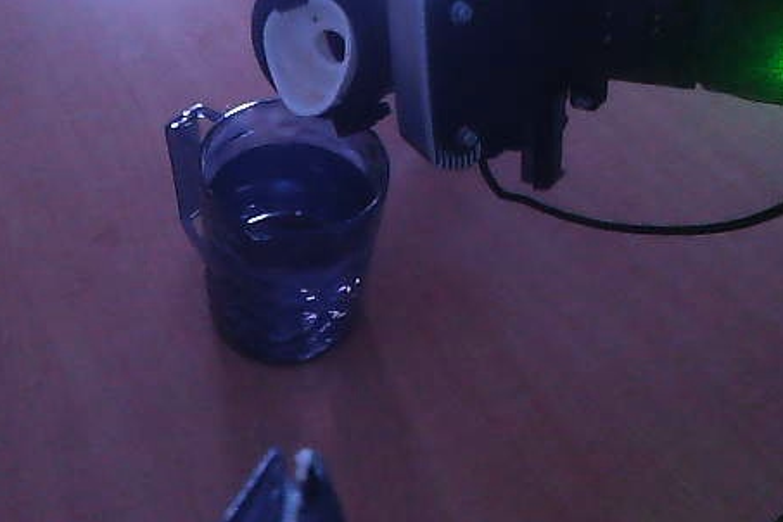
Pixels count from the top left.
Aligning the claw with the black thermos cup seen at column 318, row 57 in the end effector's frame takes 1.0 cm to the left and 2.8 cm down.
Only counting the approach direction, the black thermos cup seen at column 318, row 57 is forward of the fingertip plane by 21.4 cm.
